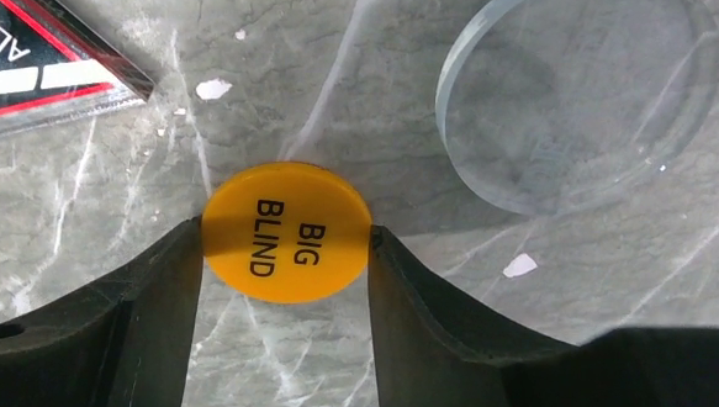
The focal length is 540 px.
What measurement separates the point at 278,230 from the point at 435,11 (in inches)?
2.73

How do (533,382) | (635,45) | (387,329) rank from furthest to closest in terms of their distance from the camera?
(635,45) > (387,329) > (533,382)

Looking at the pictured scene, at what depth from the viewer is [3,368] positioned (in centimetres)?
4.7

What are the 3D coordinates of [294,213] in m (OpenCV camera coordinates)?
(-0.018, 0.003, 0.144)

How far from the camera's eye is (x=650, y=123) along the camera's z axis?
0.14 metres

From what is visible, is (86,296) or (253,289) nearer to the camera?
(86,296)

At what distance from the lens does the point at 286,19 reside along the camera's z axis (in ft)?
0.39

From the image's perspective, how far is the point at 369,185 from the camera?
0.15m

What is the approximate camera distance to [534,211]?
151mm

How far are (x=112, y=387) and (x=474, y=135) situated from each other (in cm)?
9.8

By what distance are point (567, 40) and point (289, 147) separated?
0.07 meters

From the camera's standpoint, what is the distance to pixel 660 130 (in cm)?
14.3

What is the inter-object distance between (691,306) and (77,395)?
0.629ft

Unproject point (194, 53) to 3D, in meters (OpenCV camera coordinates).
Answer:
(-0.039, -0.035, 0.120)

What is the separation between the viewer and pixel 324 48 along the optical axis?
0.12 m

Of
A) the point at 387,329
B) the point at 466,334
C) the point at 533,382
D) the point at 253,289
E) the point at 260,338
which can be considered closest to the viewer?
the point at 533,382

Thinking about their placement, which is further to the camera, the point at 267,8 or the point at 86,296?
the point at 267,8

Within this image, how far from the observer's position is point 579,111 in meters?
0.14

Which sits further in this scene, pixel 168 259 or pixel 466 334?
pixel 168 259

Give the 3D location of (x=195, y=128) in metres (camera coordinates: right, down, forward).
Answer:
(-0.042, -0.019, 0.131)

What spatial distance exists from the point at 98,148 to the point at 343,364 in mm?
112

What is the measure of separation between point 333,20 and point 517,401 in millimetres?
93

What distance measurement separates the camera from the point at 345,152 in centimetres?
14.0
